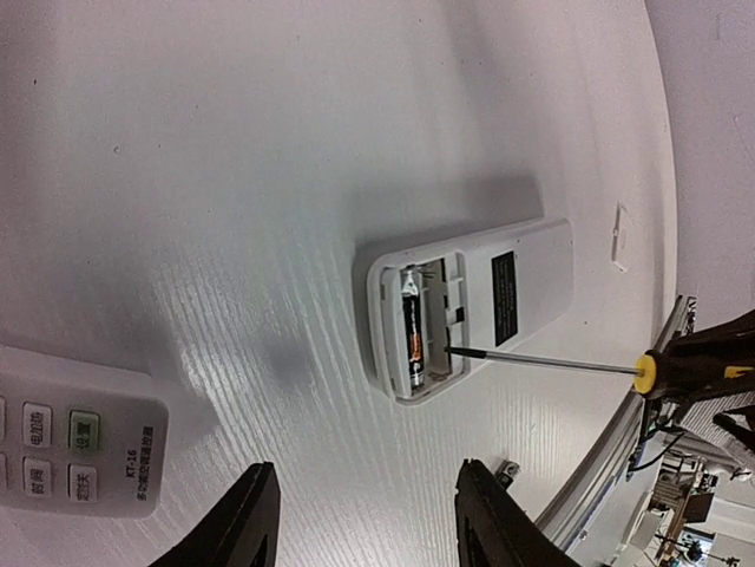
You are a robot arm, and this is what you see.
Do your fingertips sit left of the seated battery located at (412, 337)? (Y/N)
Y.
To line up with the remote control located at (472, 301), does the gripper go right or left?
right
To avoid the seated battery located at (412, 337), does the gripper need to move down or up in the image?
down
